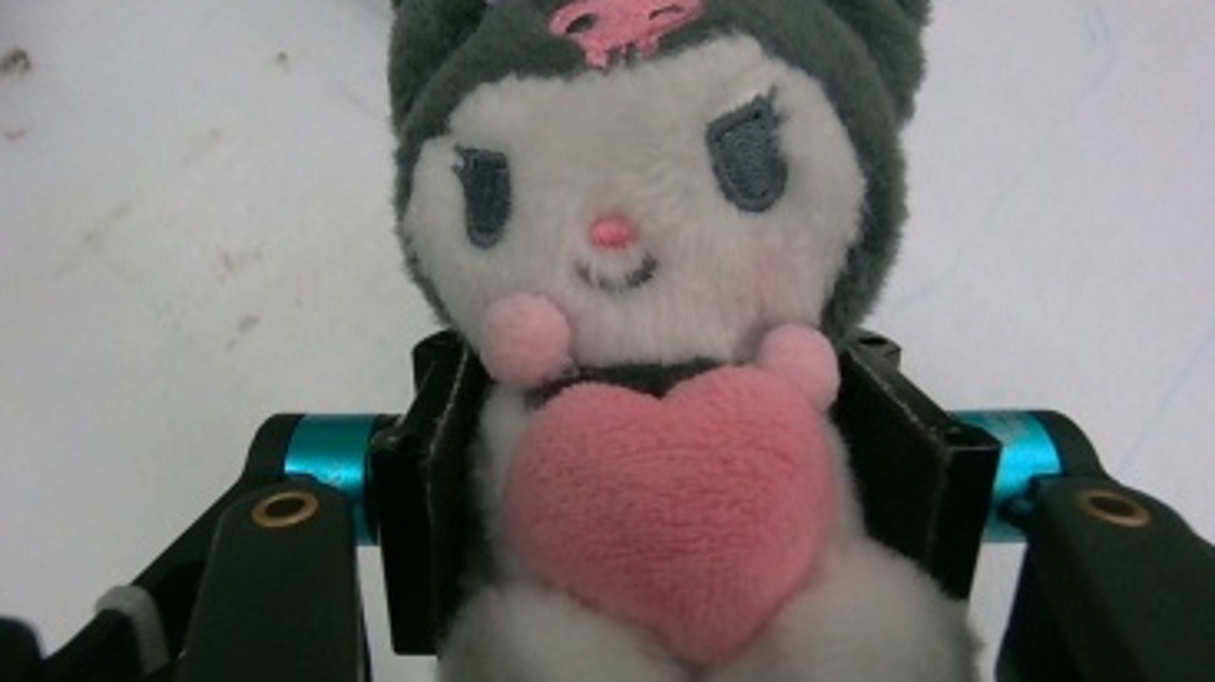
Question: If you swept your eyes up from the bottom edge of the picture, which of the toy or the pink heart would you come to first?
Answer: The pink heart

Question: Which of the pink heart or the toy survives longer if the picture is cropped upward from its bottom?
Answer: The toy

